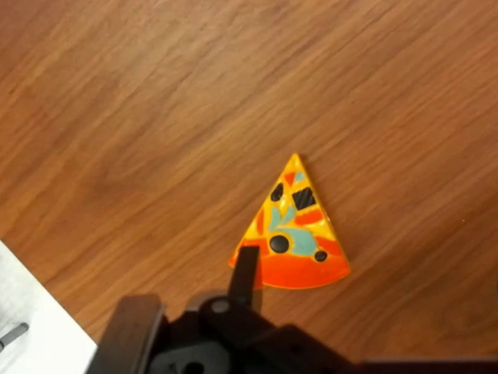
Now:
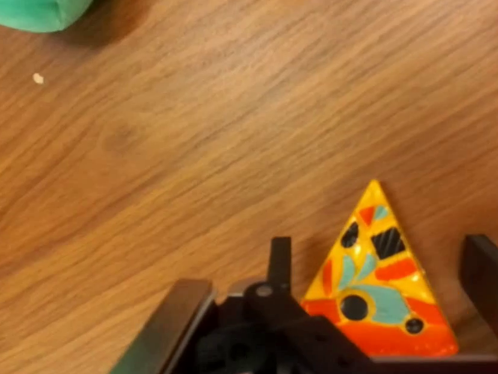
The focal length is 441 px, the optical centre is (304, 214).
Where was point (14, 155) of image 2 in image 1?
[167, 49]
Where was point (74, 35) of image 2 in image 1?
out of view
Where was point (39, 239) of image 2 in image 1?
[201, 125]
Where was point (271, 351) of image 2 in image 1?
on the gripper
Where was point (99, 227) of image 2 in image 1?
[261, 101]
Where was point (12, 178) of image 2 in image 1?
[168, 71]
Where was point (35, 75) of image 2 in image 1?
out of view
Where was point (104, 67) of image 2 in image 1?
out of view
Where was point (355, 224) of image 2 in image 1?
moved
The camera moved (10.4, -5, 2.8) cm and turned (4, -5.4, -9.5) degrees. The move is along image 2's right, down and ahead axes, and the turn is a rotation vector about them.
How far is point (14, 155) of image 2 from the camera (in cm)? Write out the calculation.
Same point in image 1: (167, 49)
Lens distortion: small
With the camera's turn undone = (167, 49) rotated by (-4, 5.4, 9.5) degrees = (239, 70)
Shift in x = 239 - 14 = 225 px
Pixels from centre = 239 - 304 = -65 px
Depth = (focal length * move right - pixels from centre * move ahead) / shift = (441 * 10.4 - (-65) * 2.8) / 225 = (4586.4 - (-182)) / 225 = 4768.4 / 225 = 21.2 cm
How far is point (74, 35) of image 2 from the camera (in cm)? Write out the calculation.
Same point in image 1: out of view, so can't triangulate
Depth by eye: about 19.5 cm
